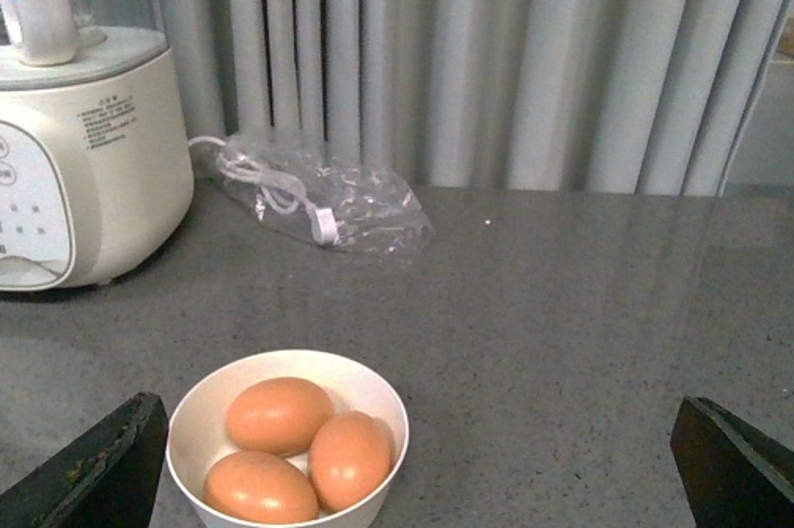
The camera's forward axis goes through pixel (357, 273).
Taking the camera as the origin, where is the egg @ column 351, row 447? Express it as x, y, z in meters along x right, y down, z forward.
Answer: (-0.003, 0.085, 0.306)
